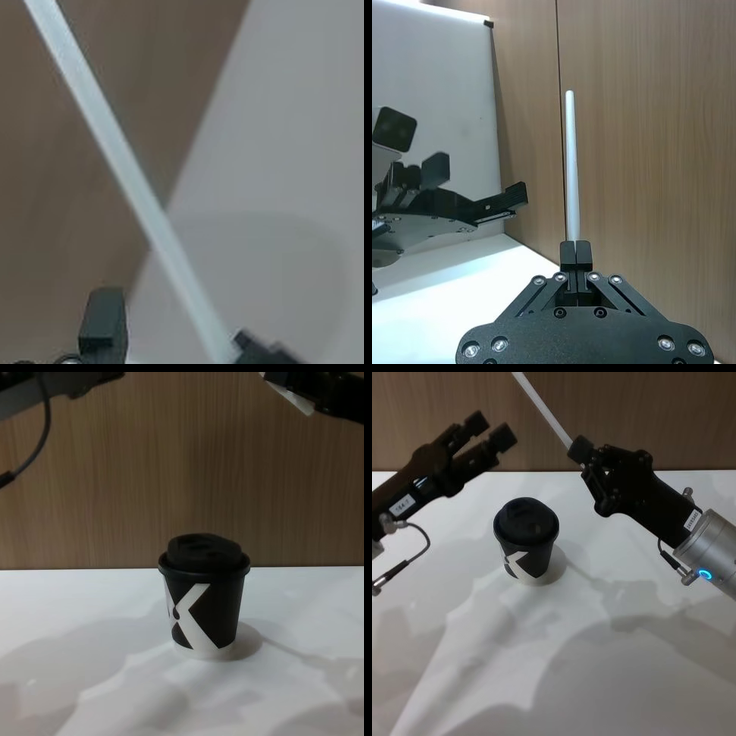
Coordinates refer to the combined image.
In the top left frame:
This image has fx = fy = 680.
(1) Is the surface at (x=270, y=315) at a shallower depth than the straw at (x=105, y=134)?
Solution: no
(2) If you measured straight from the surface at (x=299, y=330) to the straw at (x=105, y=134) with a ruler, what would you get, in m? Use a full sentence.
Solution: From the surface at (x=299, y=330) to the straw at (x=105, y=134) it is 0.662 m.
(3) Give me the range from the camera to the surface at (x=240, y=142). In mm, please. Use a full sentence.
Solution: The range from the camera to the surface at (x=240, y=142) is 844 mm.
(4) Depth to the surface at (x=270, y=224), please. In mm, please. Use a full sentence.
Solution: The range from the camera to the surface at (x=270, y=224) is 827 mm.
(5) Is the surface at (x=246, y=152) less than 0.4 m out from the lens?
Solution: no
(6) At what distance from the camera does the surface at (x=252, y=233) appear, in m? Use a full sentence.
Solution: The depth of the surface at (x=252, y=233) is 0.837 m.
